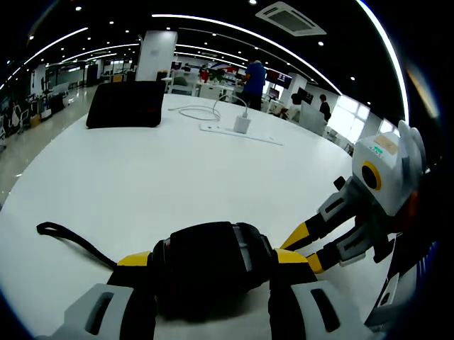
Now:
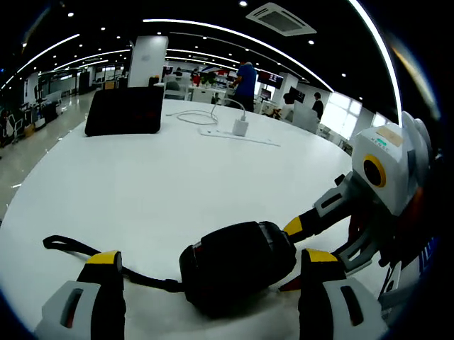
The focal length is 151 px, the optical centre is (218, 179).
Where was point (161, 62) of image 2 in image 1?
[170, 57]
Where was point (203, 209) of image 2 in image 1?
[194, 205]
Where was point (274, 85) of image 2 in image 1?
[283, 85]
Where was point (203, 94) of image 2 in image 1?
[210, 90]
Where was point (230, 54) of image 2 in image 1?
[239, 52]
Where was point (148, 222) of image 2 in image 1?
[137, 215]
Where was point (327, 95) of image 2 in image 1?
[335, 98]
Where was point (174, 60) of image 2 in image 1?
[183, 56]
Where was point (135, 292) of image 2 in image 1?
hidden
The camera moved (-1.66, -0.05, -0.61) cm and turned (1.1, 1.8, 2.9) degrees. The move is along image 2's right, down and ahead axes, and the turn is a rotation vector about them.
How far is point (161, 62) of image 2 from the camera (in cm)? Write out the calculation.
In image 1: (170, 57)
Lens distortion: too large to triangulate
Depth ≈ 370.4 cm
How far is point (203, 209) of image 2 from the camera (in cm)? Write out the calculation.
In image 1: (194, 205)
Lens distortion: small
Without the rotation = (194, 205) rotated by (-1.1, -1.8, -2.9) degrees = (190, 209)
Disparity in x = 190 − 203 = -13 px
Pixels from centre = 190 − 218 = -28 px
Depth = (focal length × move right − pixels from centre × move ahead) / disparity = (151 × (-1.66) − (-28) × (-0.61)) / (-13) = (-250.66 − 17.08) / (-13) = -267.74 / (-13) = 20.6 cm
